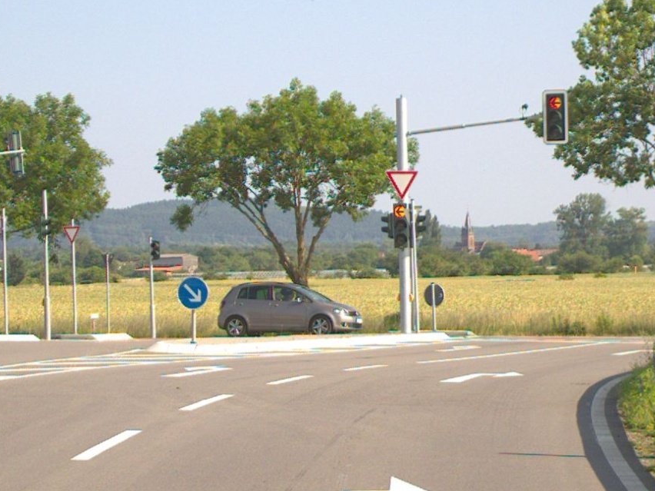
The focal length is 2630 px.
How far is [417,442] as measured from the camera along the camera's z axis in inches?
813

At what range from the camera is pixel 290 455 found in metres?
19.2

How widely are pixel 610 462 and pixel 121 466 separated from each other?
11.4ft

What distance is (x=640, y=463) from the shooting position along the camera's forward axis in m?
18.8

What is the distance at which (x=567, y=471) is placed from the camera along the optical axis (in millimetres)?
18078

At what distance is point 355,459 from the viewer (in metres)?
18.9

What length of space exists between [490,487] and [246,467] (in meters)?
2.06

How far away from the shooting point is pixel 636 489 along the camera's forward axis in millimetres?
16605

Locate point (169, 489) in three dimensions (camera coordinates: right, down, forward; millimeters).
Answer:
(-976, 1503, 16259)

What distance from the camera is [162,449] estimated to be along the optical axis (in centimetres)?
1971

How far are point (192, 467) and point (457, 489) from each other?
2306mm

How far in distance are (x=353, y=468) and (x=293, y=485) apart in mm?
1256

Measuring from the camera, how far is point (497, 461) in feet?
62.2

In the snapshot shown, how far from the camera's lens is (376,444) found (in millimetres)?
20163

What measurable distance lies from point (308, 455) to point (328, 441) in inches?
56.3

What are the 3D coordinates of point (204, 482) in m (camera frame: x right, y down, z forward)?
(-0.79, 1.51, 16.91)

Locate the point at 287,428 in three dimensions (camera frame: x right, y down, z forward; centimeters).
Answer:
(-34, 151, 2187)
